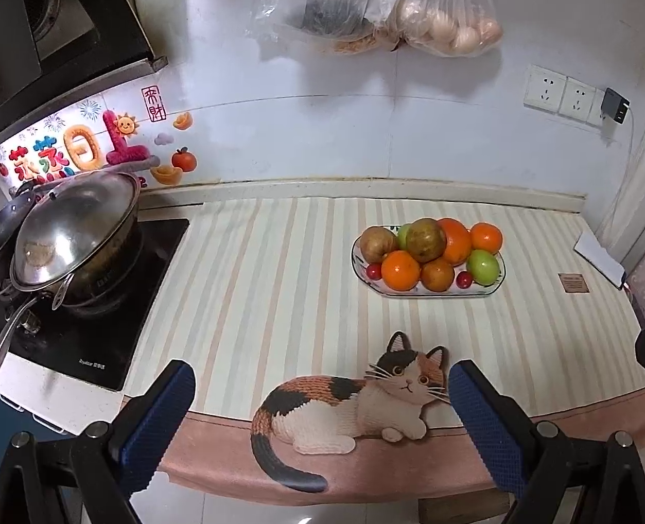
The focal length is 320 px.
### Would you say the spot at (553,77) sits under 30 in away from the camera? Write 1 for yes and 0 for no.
1

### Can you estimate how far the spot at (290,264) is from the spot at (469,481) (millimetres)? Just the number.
448

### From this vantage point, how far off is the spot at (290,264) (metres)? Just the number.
0.556

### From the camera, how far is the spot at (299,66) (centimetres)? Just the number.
47.2

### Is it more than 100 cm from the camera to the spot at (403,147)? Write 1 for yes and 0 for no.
0

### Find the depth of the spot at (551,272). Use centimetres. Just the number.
51.2

